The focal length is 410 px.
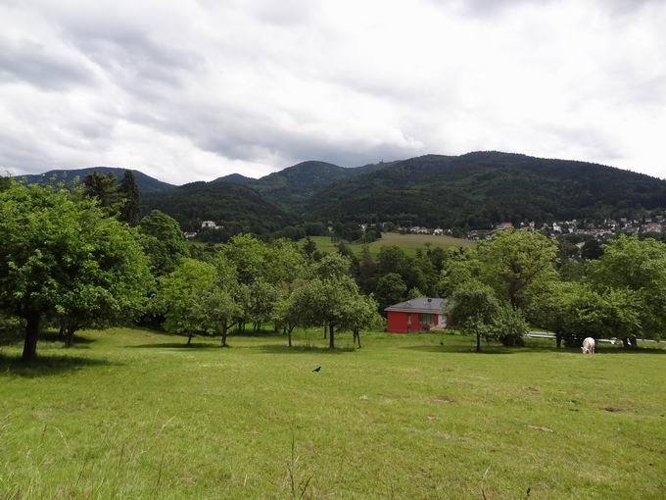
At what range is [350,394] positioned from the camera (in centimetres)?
1789

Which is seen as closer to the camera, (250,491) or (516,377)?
(250,491)

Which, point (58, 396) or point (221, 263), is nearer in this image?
point (58, 396)

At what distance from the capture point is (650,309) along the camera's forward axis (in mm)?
44281

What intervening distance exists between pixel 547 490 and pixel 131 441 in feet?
33.4

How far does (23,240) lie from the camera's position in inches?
752

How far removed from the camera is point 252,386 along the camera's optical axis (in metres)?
18.9

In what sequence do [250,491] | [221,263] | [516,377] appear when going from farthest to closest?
[221,263] > [516,377] > [250,491]

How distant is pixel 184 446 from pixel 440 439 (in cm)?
712

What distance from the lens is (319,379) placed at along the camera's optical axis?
21.3m

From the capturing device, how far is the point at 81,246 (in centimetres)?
2030

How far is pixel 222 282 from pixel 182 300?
897cm

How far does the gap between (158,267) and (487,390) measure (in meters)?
59.1

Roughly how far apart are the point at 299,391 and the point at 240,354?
19052 mm

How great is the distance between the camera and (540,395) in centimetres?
1867

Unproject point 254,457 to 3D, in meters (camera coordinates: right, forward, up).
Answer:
(-1.95, 10.20, -5.11)

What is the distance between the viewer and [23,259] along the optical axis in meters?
19.5

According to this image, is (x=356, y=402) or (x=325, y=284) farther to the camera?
(x=325, y=284)

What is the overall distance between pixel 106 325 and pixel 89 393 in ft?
32.3

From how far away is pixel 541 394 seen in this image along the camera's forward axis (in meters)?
18.9

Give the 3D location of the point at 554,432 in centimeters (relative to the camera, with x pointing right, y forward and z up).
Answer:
(701, 1305, -577)

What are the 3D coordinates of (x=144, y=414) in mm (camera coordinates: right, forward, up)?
(-6179, 13539, -5377)

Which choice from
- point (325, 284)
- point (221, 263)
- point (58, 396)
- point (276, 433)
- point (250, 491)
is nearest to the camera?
point (250, 491)
